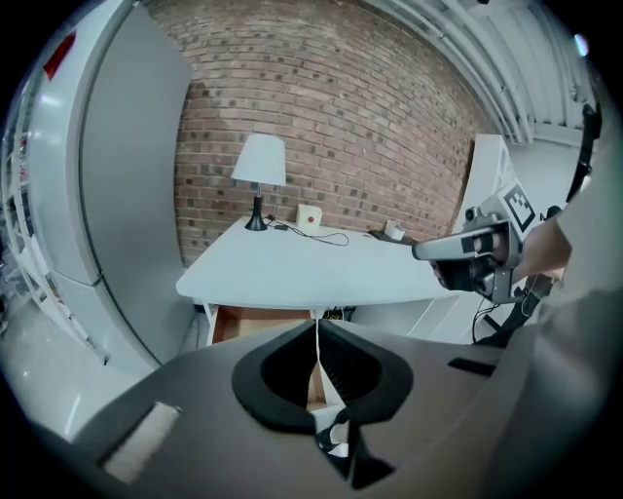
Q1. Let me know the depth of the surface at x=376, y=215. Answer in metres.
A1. Roughly 0.879 metres.

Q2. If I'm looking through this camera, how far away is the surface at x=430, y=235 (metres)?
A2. Roughly 1.079 metres.

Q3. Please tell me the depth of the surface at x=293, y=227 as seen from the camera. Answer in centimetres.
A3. Roughly 70.0 centimetres.

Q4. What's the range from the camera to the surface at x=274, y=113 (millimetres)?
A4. Roughly 528 millimetres.

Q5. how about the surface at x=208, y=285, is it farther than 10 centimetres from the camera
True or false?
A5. True.

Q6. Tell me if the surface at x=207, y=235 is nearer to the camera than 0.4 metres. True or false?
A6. False.

